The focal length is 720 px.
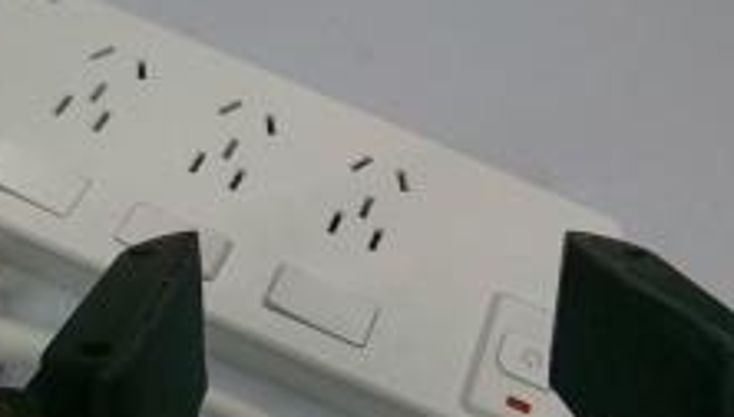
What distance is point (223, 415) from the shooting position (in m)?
0.176

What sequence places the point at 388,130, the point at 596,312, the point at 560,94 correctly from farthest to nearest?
1. the point at 560,94
2. the point at 388,130
3. the point at 596,312

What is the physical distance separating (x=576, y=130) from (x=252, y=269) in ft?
0.483

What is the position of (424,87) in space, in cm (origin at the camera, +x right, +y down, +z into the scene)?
(2.1, -4.5, 27.7)

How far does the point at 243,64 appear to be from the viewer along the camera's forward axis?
233 millimetres

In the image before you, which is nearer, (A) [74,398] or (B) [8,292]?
(A) [74,398]

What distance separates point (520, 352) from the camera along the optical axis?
0.195 m

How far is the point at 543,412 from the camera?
187 millimetres

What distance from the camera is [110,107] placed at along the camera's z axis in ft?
0.703

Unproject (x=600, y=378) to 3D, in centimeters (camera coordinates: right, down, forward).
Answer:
(3.2, 2.4, 9.8)

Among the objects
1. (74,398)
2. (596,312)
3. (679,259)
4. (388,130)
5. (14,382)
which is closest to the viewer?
(74,398)

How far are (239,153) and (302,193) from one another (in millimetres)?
22

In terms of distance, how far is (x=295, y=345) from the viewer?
0.186 meters

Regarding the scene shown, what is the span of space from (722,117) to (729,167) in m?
0.025

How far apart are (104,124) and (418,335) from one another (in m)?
0.110

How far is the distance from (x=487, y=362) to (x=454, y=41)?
148 mm

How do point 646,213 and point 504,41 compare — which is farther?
point 504,41

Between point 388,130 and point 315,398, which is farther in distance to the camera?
point 388,130

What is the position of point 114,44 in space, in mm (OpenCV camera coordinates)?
(-79, -51, 227)

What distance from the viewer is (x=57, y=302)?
7.95 inches

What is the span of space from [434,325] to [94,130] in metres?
0.113

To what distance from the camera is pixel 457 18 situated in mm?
302

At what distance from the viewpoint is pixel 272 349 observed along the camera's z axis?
186mm
